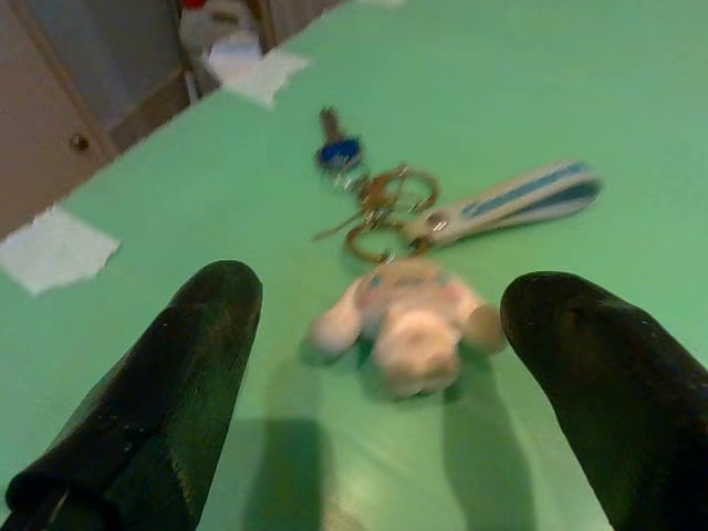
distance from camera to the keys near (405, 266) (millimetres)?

138 mm

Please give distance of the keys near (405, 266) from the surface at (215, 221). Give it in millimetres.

89 mm

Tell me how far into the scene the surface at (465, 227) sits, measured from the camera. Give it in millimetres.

163 mm

